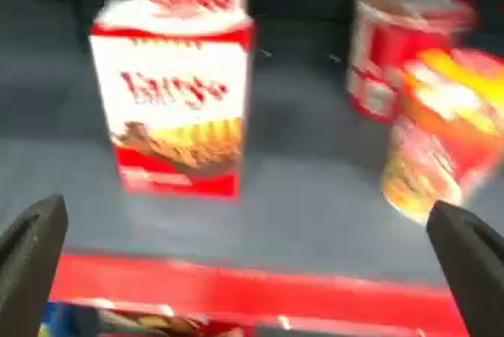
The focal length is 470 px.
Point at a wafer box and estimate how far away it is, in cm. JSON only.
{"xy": [174, 90], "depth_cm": 32.8}
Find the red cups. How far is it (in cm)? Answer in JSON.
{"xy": [458, 119], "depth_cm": 30.2}
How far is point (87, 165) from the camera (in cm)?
42.5
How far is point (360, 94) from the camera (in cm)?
46.7
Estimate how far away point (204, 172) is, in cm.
37.9
